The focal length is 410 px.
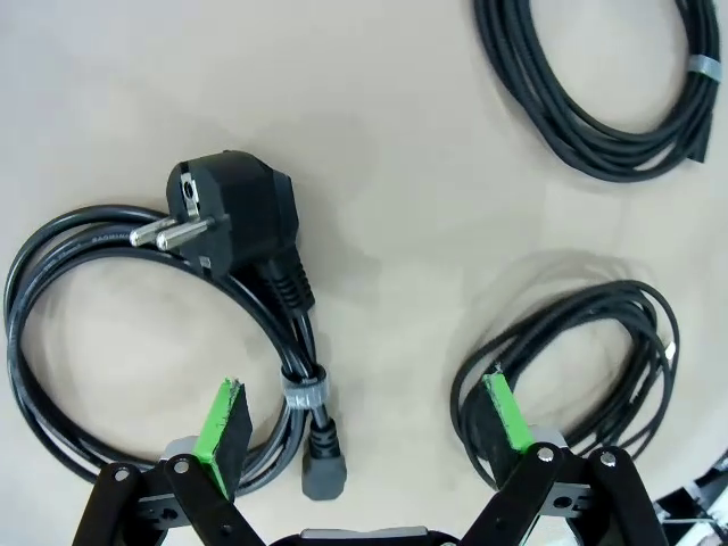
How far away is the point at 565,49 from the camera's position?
146mm

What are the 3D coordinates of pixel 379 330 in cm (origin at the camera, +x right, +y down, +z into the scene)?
(0.7, 2.2, 18.1)

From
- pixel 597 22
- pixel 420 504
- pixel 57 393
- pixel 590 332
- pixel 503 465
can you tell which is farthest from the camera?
pixel 420 504

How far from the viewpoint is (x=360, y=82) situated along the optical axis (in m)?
0.140

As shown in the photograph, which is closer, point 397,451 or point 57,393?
point 57,393

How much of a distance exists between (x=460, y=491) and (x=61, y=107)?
30.2 centimetres

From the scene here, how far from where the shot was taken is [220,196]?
0.358 ft

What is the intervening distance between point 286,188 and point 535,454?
10.8cm

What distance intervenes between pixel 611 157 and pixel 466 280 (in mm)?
92

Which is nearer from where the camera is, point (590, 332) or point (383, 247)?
point (383, 247)

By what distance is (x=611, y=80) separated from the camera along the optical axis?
155 millimetres

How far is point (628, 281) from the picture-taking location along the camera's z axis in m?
0.181

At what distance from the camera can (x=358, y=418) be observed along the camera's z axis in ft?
0.654

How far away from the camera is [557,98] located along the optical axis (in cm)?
14.3

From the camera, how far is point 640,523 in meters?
0.065

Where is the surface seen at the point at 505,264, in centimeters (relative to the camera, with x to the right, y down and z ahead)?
(6.5, -0.7, 18.1)

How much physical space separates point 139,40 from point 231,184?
7.5 cm

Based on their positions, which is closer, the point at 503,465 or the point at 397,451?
the point at 503,465

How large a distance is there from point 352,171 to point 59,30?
134mm

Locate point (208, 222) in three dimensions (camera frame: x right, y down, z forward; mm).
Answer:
(-45, -17, 114)

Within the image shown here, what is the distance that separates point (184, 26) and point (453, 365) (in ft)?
0.620

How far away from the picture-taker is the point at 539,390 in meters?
0.219

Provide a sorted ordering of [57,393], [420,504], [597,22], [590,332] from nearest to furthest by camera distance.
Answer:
[597,22]
[57,393]
[590,332]
[420,504]
